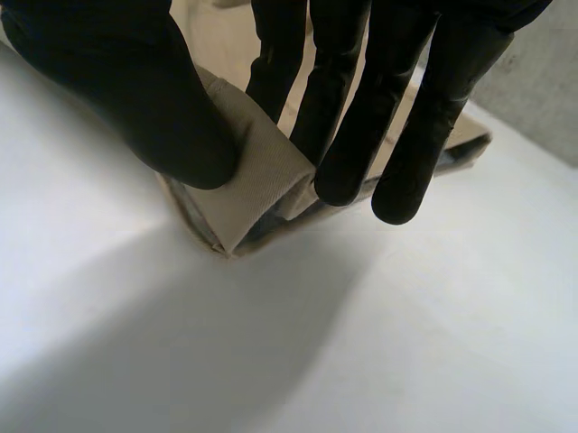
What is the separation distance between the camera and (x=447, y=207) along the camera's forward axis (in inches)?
10.92

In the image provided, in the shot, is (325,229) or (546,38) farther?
(546,38)

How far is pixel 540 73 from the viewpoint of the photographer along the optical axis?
0.549 metres

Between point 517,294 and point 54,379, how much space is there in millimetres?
257

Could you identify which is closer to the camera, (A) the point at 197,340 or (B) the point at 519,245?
(A) the point at 197,340

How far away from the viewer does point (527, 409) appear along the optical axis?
0.564 ft

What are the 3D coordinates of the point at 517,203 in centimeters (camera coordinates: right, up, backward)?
(22.1, 1.0, -33.6)

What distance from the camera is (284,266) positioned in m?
0.178

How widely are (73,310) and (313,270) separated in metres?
0.107

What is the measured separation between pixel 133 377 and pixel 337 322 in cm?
8.9

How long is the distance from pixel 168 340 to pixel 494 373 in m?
0.161

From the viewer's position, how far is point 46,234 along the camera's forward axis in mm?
155

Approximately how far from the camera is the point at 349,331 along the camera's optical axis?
6.52 inches

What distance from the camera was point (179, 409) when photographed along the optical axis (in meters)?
0.124

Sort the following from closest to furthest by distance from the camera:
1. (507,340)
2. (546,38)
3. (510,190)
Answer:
(507,340) < (510,190) < (546,38)

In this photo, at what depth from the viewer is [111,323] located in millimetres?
137

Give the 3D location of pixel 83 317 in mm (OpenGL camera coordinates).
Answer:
(-77, -40, -135)
